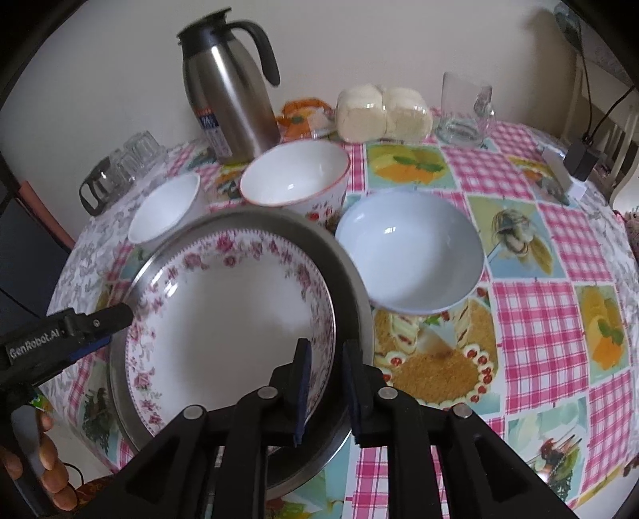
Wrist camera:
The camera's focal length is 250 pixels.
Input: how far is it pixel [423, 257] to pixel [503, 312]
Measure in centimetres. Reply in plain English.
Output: The vector from pixel [423, 257] to pixel [503, 312] has a length of 9.4 centimetres.
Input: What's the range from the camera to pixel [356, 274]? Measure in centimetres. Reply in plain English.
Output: The camera is separated from pixel [356, 274] by 15.1 centimetres.
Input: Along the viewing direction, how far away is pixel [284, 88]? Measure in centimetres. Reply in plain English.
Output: The estimated depth of pixel [284, 88] from the camera is 40.1 centimetres.
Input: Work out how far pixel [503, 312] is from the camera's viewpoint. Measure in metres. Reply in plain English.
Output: Pixel [503, 312] lies at roughly 0.178 metres from the camera.
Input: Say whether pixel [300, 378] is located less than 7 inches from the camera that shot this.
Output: Yes
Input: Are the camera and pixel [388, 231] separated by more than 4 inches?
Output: Yes
